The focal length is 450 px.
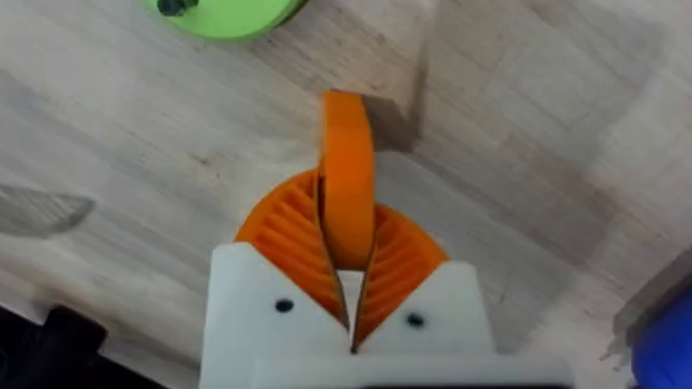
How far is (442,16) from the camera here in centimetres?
20.3

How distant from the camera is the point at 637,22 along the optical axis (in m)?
0.191

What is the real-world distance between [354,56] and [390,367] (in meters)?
0.156

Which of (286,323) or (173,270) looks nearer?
(286,323)

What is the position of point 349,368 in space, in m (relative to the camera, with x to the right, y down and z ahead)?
(0.001, 0.042, 0.108)

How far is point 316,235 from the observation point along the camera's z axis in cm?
17.0

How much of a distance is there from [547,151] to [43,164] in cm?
29.9

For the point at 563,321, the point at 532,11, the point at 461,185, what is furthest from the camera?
the point at 563,321

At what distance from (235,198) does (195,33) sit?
10.2cm

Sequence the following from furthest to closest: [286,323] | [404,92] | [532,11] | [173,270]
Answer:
[173,270] > [404,92] > [532,11] > [286,323]

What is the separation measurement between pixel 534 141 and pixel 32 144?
0.960 feet

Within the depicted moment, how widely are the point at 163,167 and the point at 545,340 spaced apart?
267 mm

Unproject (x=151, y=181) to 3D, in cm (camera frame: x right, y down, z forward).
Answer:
(-12.0, -0.8, 27.6)

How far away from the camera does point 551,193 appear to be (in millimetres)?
238

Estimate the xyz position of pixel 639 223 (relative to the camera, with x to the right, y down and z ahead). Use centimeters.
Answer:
(15.9, 1.6, 23.8)

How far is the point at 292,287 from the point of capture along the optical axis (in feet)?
0.478

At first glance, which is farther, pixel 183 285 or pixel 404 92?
pixel 183 285

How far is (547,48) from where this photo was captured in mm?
202

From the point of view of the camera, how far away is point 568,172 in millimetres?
231

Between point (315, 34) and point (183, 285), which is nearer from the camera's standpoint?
point (315, 34)

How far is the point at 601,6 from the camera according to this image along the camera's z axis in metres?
0.191

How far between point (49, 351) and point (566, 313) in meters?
0.373

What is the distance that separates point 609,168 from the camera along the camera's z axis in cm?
22.6
